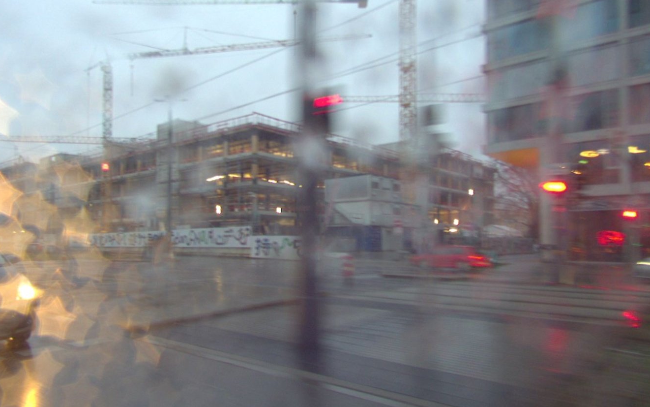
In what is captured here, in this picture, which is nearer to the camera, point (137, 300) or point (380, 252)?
point (137, 300)

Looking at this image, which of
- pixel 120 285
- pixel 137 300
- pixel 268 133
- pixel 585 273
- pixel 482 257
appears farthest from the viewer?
pixel 268 133

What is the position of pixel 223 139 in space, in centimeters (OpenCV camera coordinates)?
(-1380, -848, 6615)

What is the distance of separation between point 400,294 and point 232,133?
55.4 metres

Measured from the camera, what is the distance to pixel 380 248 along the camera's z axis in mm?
56253

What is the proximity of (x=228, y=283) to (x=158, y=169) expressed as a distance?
67.1m

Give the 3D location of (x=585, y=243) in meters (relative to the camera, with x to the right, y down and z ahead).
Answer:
(7.48, 1.16, 15.26)

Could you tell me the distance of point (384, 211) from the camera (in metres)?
57.2

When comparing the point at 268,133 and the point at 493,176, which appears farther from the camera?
the point at 268,133

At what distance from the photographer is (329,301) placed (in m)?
10.1

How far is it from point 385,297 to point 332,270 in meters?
3.27

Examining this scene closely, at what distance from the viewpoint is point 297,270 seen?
42182mm

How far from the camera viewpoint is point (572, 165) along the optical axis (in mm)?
15373

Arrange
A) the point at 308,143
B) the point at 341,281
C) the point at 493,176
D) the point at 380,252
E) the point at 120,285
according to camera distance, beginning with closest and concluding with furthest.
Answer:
the point at 341,281, the point at 493,176, the point at 120,285, the point at 380,252, the point at 308,143

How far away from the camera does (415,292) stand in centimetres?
1227

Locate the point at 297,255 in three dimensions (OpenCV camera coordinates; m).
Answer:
(-2.47, 4.35, 42.34)

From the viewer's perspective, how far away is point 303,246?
138 feet

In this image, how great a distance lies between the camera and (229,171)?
2516 inches

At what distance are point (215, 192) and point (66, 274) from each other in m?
39.1

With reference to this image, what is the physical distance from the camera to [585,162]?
1530cm

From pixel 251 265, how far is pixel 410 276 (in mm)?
31270

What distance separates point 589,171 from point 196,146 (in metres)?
62.2

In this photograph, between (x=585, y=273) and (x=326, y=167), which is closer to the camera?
(x=585, y=273)
